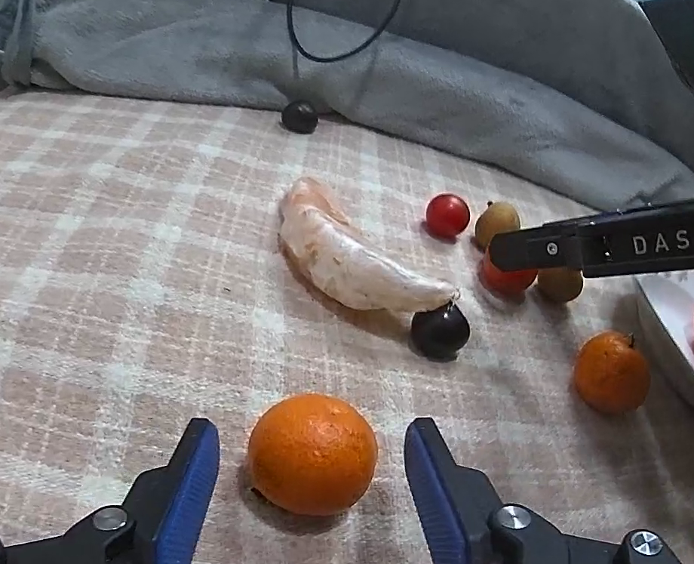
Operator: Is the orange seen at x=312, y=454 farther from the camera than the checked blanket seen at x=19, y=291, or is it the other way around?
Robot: The checked blanket lies farther out.
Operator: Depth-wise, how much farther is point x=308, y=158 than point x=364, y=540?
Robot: It's 6.0 in deeper.
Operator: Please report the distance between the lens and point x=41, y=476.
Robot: Roughly 4.1 in from the viewpoint.
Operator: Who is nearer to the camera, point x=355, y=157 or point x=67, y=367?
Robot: The closer one is point x=67, y=367.
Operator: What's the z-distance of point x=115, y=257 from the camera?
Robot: 6.8 in, roughly.
